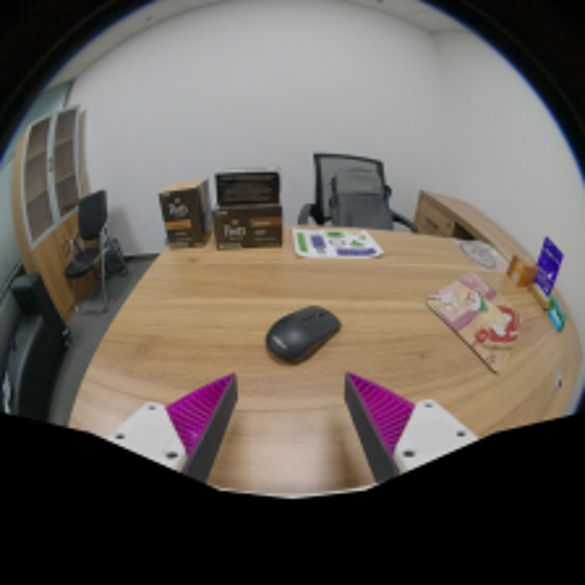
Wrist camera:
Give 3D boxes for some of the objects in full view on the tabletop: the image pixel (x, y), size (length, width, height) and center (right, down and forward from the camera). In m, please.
- black computer mouse: [299, 335]; [0.094, 0.052, 0.032]; [0.016, 0.055, 0.288] m

